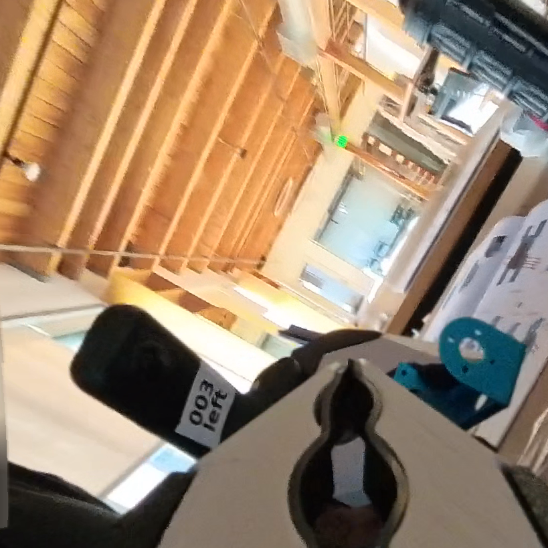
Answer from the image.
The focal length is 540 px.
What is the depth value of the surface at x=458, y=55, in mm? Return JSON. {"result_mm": 440}
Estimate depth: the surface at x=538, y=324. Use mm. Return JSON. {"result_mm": 339}
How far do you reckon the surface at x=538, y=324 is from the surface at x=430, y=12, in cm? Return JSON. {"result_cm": 23.7}
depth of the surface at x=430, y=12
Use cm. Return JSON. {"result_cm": 43.6}
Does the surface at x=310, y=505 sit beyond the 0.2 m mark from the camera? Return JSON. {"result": false}
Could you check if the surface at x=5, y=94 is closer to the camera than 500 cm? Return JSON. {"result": true}
